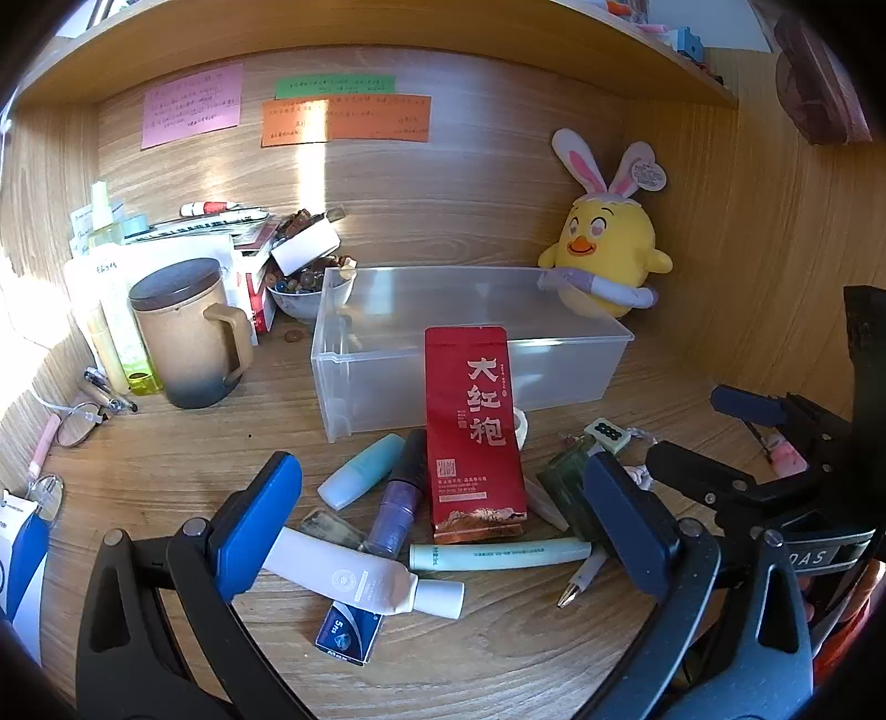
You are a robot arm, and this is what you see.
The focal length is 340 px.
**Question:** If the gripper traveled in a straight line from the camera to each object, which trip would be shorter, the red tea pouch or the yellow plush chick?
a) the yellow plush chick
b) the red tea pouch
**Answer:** b) the red tea pouch

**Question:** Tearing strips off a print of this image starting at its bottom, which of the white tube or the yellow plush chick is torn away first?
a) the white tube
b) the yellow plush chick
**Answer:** a) the white tube

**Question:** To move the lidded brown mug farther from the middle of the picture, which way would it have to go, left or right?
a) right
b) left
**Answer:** b) left

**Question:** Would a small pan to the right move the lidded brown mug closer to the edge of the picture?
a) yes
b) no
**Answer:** a) yes

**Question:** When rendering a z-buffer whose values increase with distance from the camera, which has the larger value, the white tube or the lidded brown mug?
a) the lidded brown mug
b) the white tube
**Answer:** a) the lidded brown mug

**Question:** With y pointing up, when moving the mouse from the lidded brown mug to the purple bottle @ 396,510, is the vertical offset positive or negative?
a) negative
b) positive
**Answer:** a) negative

